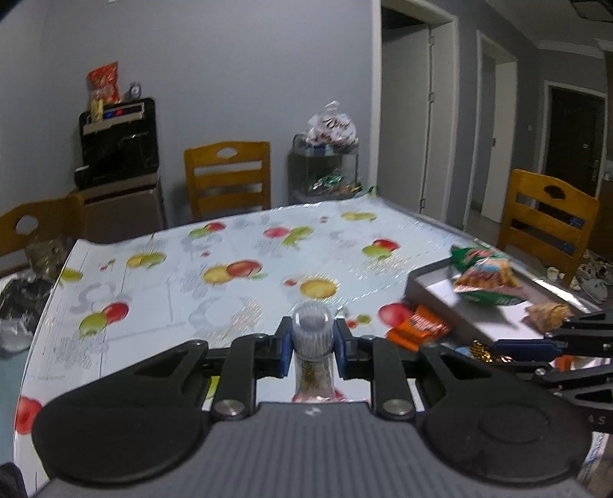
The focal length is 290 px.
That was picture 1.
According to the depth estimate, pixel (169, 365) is 0.08 m from the camera.
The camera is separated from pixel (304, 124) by 1.50 m.
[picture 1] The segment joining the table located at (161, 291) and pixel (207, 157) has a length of 1.00 m.
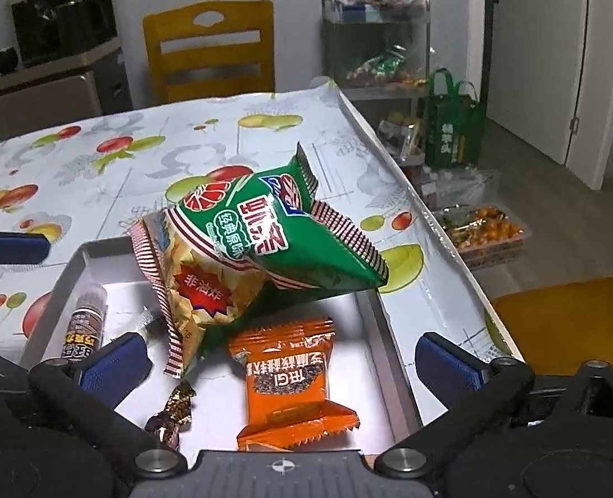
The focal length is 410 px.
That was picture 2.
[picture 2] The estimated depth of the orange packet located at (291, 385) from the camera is 0.19 m.
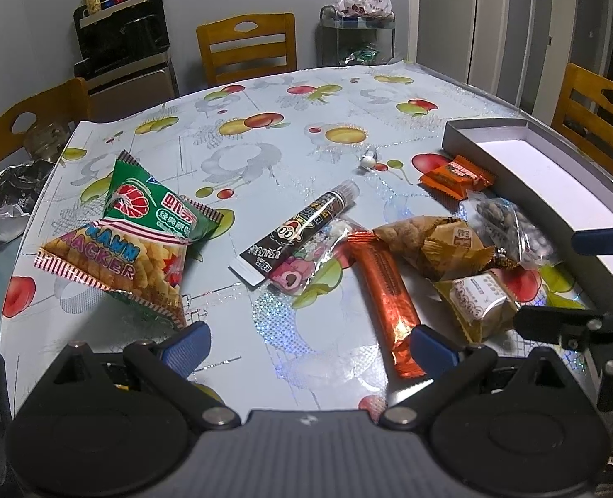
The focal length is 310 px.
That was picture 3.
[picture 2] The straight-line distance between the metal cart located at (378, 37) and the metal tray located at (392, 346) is 1.35 m.
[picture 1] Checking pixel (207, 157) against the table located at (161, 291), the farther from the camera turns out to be pixel (207, 157).
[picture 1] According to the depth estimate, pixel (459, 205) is 2.44 m from the camera.
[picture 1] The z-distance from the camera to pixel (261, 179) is 1.35 m.
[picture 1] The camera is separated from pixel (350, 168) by 1.56 m.
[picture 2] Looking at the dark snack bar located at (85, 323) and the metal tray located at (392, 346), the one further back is the dark snack bar.
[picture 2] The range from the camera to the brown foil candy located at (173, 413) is 0.18 m.
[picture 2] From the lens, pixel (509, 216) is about 1.45 m away.
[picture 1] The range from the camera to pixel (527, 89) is 2.26 m.
